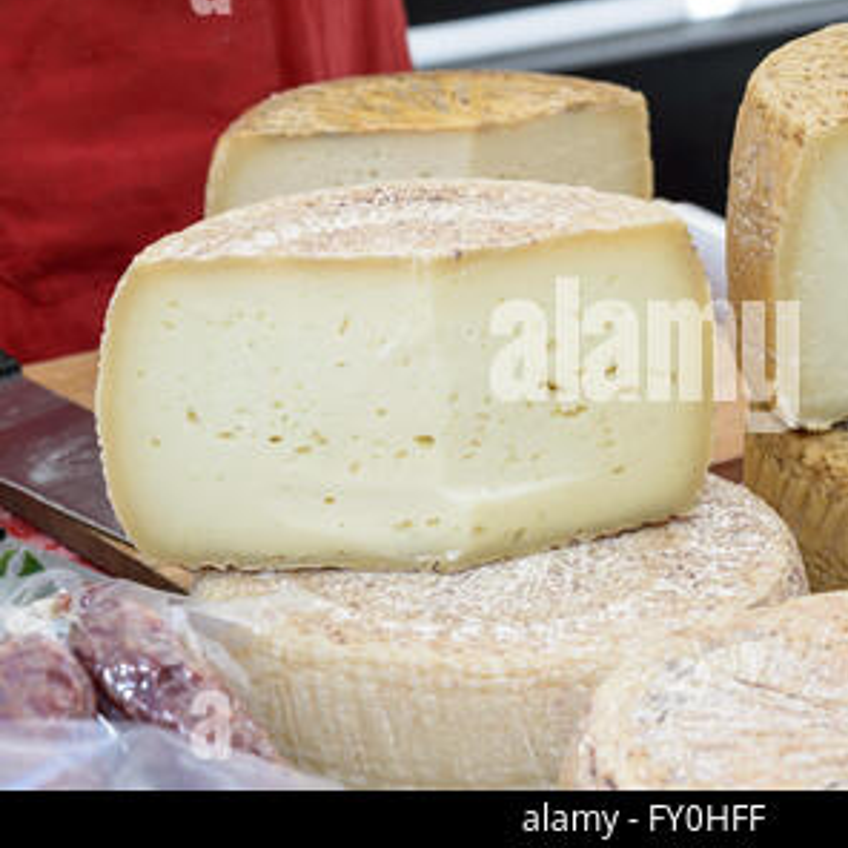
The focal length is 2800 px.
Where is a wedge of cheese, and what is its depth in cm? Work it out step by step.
Pixel: (408, 376)
Edges: (98, 411), (706, 342)
Size in the image = √((706 - 98)² + (411 - 342)²) = 612 px
Actual size ≈ 19.9 cm
Distance = focal length × actual size / size in the image = 2800 × 19.9 / 612 = 91.0 cm
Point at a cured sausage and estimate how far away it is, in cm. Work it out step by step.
Pixel: (156, 671)
Edges: (75, 605), (276, 760)
Size in the image = √((276 - 75)² + (760 - 605)²) = 254 px
Actual size ≈ 7.3 cm
Distance = focal length × actual size / size in the image = 2800 × 7.3 / 254 = 80.5 cm
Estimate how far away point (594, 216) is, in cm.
92.3
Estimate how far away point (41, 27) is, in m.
1.334
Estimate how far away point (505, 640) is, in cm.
87.4
